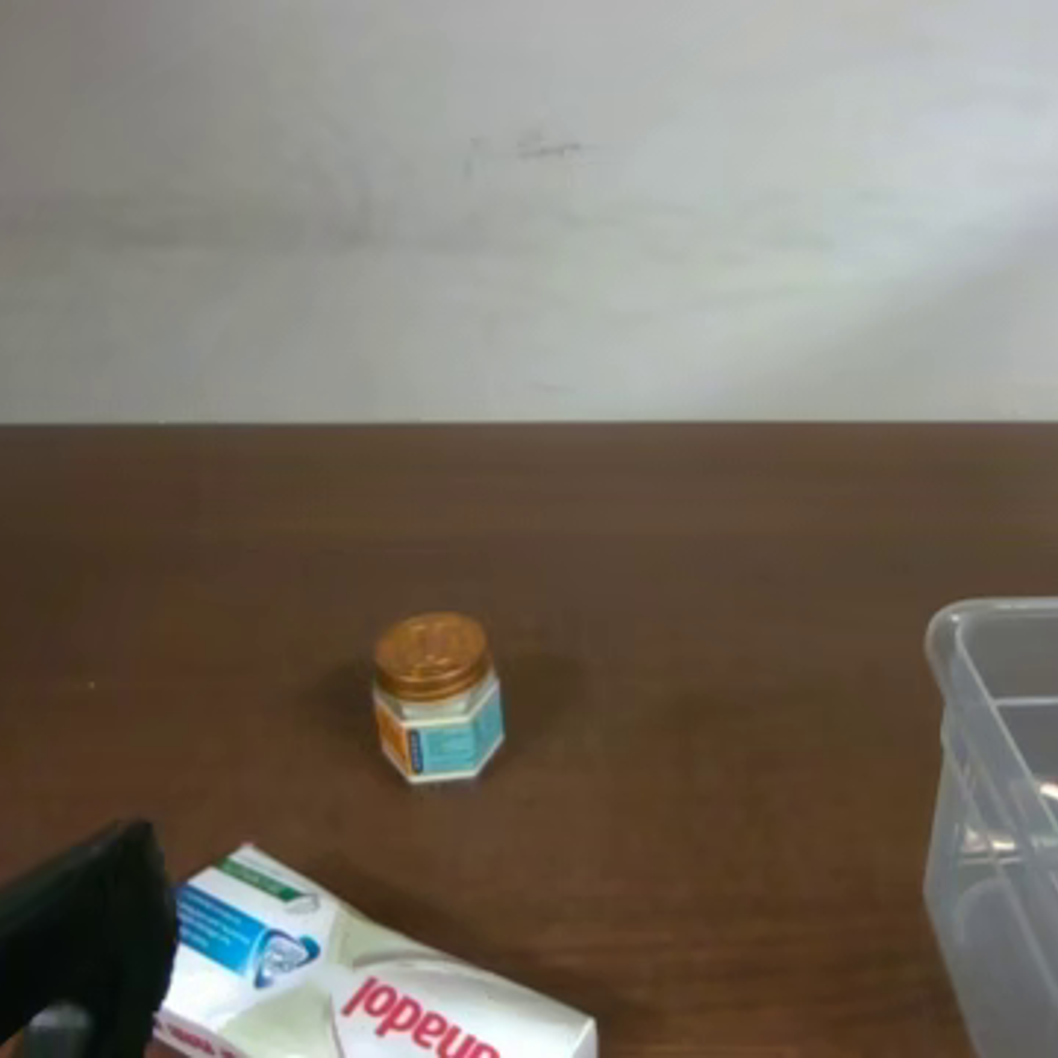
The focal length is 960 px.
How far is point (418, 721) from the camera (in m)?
0.326
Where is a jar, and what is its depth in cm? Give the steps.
Pixel: (436, 677)
Opposite edges: (427, 616), (447, 780)
Span in the image = sqrt((447 - 427)^2 + (780 - 616)^2) = 165 px
Real span: about 5.8 cm
Depth = focal length * real span / span in the image = 960 * 5.8 / 165 = 33.7 cm
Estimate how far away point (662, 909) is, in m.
0.298
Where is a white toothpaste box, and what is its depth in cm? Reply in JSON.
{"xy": [304, 983], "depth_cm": 23.8}
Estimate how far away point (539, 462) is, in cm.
58.0
